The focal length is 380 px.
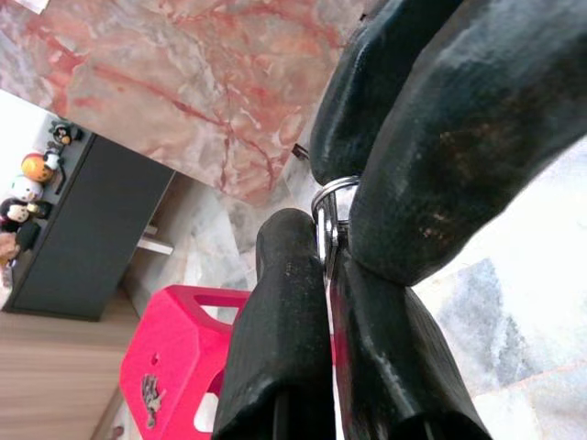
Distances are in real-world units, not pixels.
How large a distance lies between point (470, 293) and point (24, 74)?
40.64 inches

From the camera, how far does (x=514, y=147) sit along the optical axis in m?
0.073

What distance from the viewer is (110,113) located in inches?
31.10

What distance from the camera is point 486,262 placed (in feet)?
2.853

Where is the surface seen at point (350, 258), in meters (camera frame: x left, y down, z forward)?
(-0.010, 0.008, 0.072)

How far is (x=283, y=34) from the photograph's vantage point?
3.126 feet

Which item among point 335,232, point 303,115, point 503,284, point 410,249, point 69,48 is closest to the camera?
point 410,249

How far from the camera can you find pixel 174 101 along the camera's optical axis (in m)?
0.857

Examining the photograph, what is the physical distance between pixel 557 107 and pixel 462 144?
0.017m

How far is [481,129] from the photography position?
0.236 feet

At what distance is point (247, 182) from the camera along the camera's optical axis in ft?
3.391

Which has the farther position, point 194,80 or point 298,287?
point 194,80

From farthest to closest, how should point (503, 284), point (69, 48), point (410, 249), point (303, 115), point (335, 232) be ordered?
1. point (303, 115)
2. point (503, 284)
3. point (69, 48)
4. point (335, 232)
5. point (410, 249)

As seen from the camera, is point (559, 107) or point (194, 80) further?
point (194, 80)

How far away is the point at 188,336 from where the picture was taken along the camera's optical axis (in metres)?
0.786

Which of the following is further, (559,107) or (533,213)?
(533,213)

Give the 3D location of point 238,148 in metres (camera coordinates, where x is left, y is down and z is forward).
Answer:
(0.154, -0.186, 0.984)

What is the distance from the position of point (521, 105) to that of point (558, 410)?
0.869 m

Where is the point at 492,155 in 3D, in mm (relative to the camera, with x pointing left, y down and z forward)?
(-39, -13, 74)

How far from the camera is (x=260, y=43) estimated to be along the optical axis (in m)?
0.926

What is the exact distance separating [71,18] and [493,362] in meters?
1.099

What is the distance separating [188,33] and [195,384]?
753 millimetres

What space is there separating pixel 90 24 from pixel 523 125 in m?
0.868
